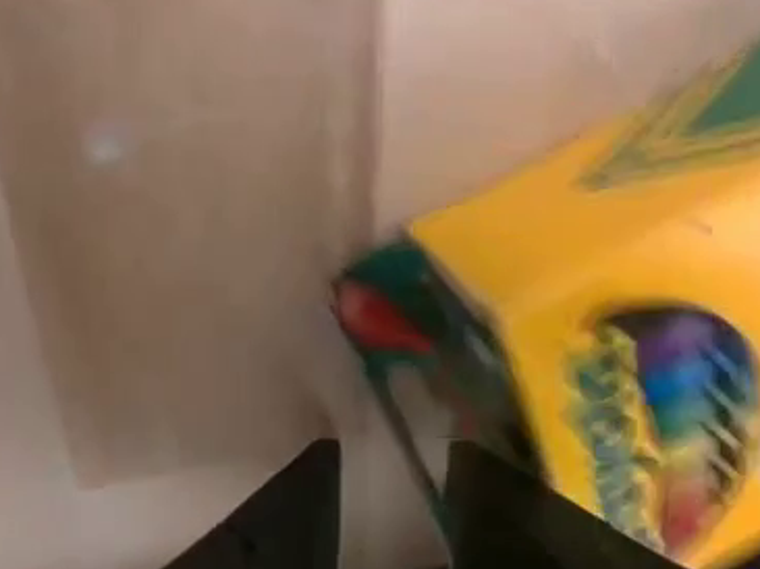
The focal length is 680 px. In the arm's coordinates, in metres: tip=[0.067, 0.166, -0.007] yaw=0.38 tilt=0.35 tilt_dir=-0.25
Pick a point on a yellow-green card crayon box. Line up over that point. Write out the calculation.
Yellow-green card crayon box: at (700, 316)
Spot straight below the gripper: (396, 449)
Error right in the picture ≈ 0.028 m
Error up in the picture ≈ 0.035 m
Picture right, in the arm's axes = (cos(yaw), sin(yaw)) = (cos(0.38), sin(0.38)) = (0.929, 0.371)
Picture up, in the arm's axes = (-sin(yaw), cos(yaw)) = (-0.371, 0.929)
Move = error right × picture right + error up × picture up = 0.028 × (0.929, 0.371) + 0.035 × (-0.371, 0.929) = (0.013, 0.043) m
New position = tip + move = (0.067, 0.166) + (0.013, 0.043) = (0.080, 0.209) m
Distance to move = √(0.013² + 0.043²) = 0.045 m
Lined up before the move (within 0.02 m)? 0.045 ≥ 0.02, so no
